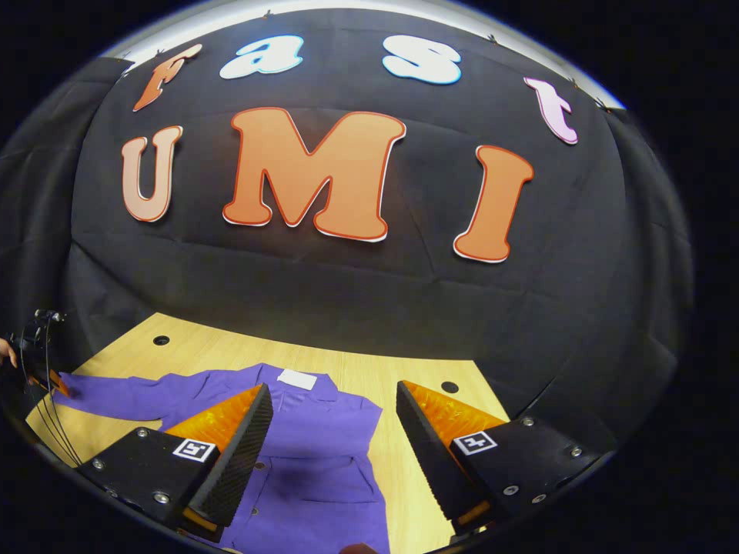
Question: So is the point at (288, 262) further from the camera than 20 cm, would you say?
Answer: yes

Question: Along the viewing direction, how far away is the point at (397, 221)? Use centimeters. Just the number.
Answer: 49.0

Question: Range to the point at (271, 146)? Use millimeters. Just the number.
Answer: 389

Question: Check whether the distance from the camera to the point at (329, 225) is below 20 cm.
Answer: no

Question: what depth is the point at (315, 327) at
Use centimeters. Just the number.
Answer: 63.8

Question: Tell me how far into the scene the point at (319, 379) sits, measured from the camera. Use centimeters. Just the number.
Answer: 54.3

